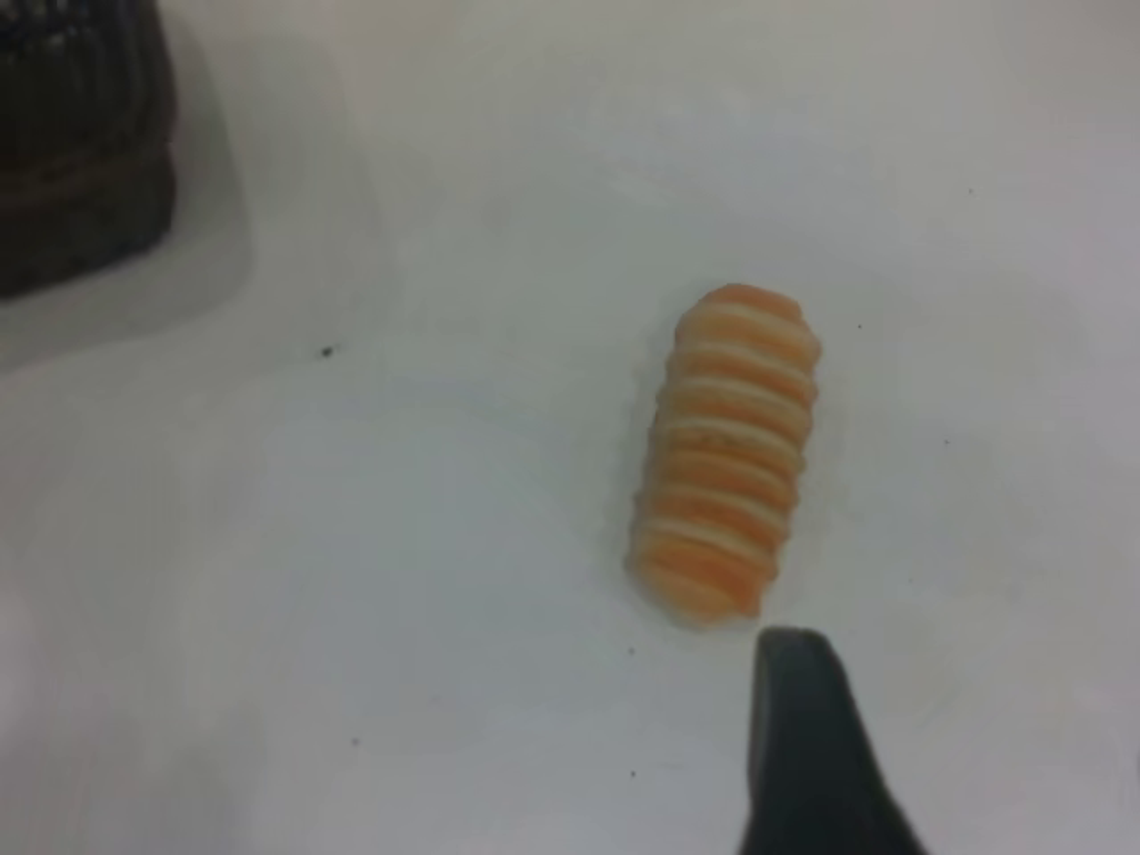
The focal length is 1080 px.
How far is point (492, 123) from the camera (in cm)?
53.9
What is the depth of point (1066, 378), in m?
0.484
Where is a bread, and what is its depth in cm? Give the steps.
Location: (718, 499)
Opposite edges: (650, 439), (802, 468)
Span in the image = √((802 − 650)² + (468 − 439)²) = 155 px
Physical span ≈ 6.2 cm
Depth = focal length × physical span / span in the image = 1080 × 6.2 / 155 = 43.2 cm
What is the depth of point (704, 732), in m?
0.416
